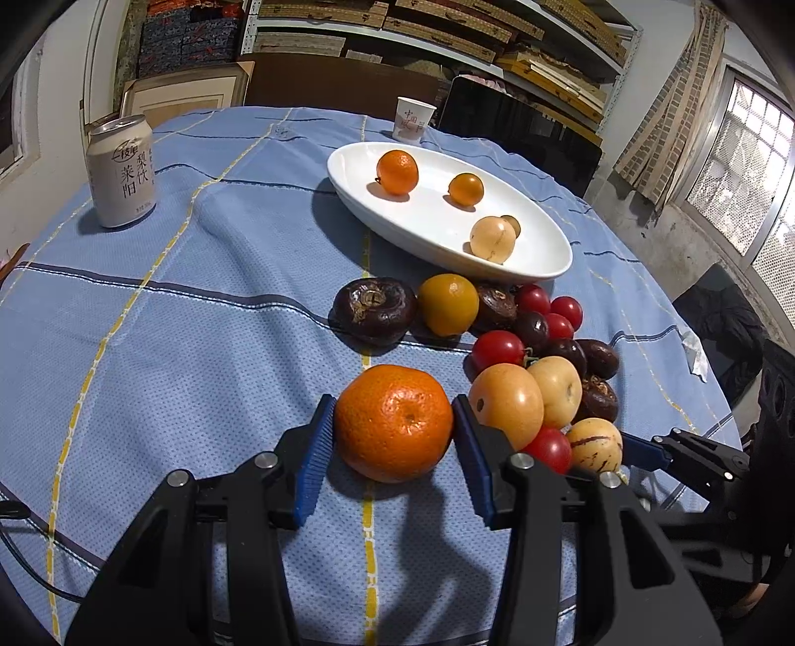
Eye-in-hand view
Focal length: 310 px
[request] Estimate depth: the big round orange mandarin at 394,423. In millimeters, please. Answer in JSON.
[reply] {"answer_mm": 98}
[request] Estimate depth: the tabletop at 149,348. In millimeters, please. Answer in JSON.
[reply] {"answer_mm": 123}
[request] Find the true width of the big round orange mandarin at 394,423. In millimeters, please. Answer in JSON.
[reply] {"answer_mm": 43}
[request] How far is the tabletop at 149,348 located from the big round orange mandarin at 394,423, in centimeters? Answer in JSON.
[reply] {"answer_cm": 13.2}
